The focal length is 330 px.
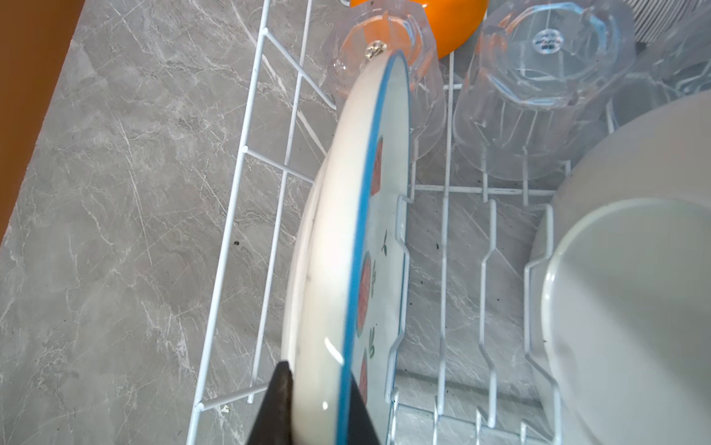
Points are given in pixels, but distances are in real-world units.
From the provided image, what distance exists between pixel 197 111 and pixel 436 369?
0.340 metres

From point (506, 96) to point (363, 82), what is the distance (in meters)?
0.113

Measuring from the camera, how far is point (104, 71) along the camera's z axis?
0.405 meters

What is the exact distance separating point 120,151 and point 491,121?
16.21 inches

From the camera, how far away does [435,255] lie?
0.915 ft

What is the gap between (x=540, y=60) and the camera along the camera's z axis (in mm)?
172

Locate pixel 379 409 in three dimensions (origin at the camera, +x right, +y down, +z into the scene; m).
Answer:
(0.009, 0.073, 0.150)

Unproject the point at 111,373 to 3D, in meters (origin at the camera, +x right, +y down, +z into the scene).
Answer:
(-0.254, 0.147, 0.328)

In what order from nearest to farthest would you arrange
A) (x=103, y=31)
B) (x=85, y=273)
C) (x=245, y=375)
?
(x=245, y=375) → (x=85, y=273) → (x=103, y=31)

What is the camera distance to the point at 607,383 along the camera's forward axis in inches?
7.20

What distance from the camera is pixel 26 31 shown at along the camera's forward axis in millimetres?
421

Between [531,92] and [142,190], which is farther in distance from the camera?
[142,190]

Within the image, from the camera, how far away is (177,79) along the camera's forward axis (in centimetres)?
37.1

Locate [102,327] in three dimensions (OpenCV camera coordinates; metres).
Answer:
(-0.276, 0.107, 0.339)

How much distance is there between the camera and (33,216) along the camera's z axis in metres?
0.394

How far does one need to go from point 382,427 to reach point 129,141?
15.95 inches

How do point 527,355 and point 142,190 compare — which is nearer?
point 527,355

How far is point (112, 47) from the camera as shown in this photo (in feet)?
1.344

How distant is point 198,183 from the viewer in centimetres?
33.9

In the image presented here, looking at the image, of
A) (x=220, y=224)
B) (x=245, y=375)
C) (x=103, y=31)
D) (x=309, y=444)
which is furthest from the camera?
(x=103, y=31)

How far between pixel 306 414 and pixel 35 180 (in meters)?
0.557

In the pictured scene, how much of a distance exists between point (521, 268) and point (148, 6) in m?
0.533

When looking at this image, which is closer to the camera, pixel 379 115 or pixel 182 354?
pixel 379 115
